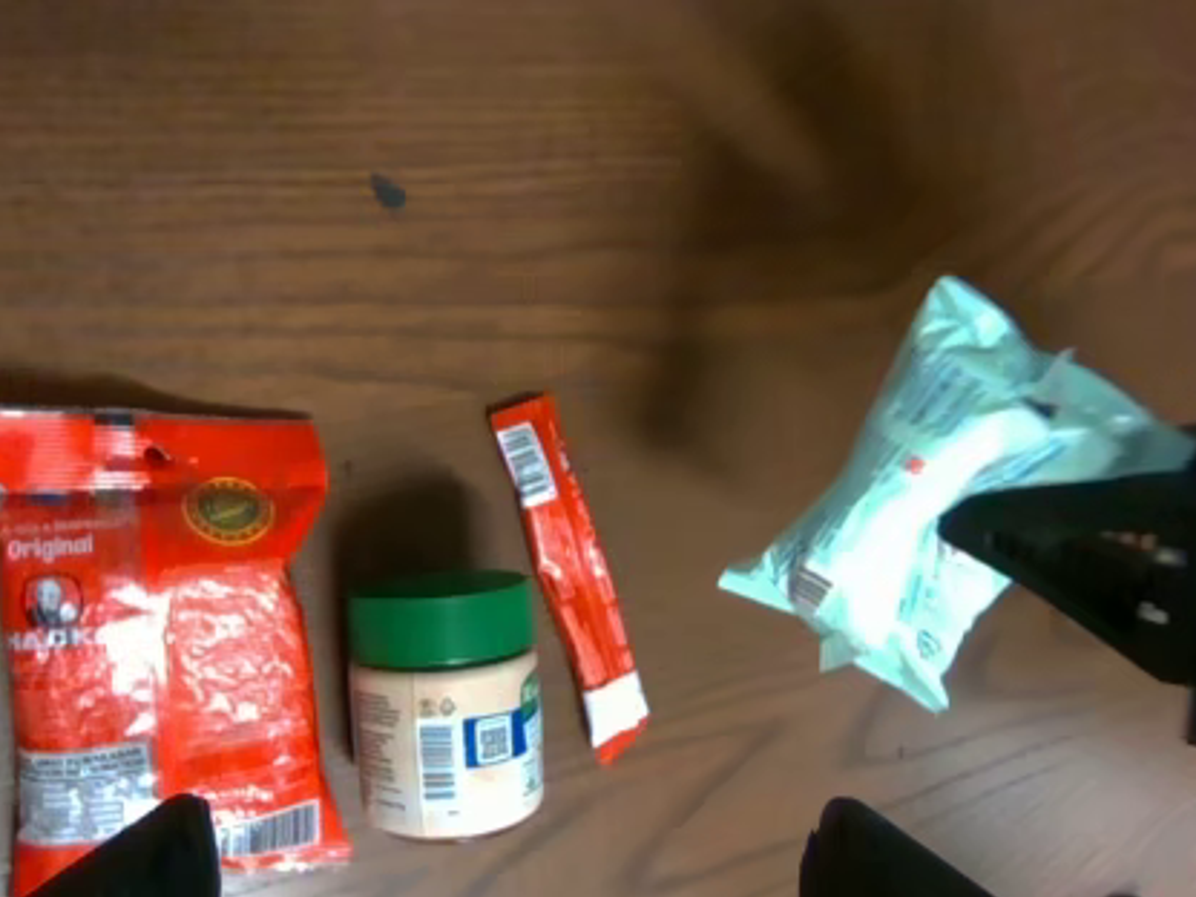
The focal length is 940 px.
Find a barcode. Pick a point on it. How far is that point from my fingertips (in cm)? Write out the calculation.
Where the fingertips would meet: pixel (494, 848), depth ≈ 9.5 cm
Barcode: pixel (518, 444), depth ≈ 37.8 cm
Forward = object depth - fingertip depth = 37.8 - 9.5 = 28.3 cm
Right of the fingertips ≈ 0.7 cm
Down from the fingertips ≈ -6.4 cm
Straight-line distance = sqrt(forward^2 + right^2 + down^2) = sqrt(28.3^2 + 0.7^2 + (-6.4)^2) = 29.0 cm
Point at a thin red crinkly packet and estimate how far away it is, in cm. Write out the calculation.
Position in the image: (142, 513)
Opposite edges: (9, 650), (301, 619)
Span in pixels = sqrt((301 - 9)^2 + (650 - 619)^2) = 294 px
Actual span ≈ 8.8 cm
Depth = focal length * actual span / span in pixels = 940 * 8.8 / 294 = 28.1 cm
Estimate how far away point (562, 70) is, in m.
0.386
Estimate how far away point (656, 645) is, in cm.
42.0
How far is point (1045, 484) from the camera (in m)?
0.268
